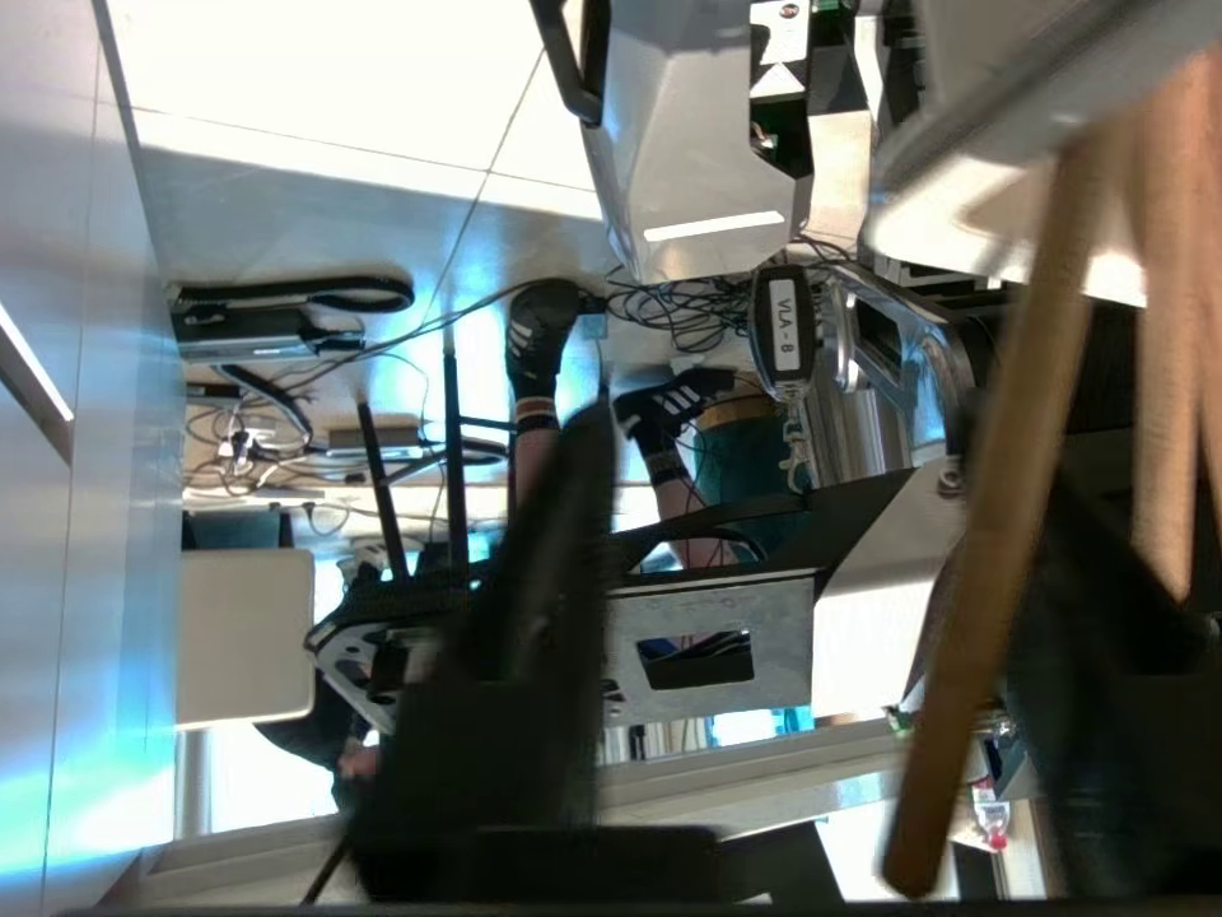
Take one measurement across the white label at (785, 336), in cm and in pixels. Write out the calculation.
Actual size ≈ 4.1 cm
Edges: (781, 278), (788, 371)
Size in pixels = √((788 − 781)² + (371 − 278)²) = 93 px
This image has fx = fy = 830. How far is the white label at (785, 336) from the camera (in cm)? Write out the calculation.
Distance from the camera = focal length × actual size / size in pixels = 830 × 4.1 / 93 = 36.6 cm
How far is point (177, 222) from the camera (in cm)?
101.4
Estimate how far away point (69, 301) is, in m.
0.57
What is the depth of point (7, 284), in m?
0.44
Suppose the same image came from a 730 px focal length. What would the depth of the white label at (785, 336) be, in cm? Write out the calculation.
Distance from the camera = focal length × actual size / size in pixels = 730 × 4.1 / 93 = 32.2 cm
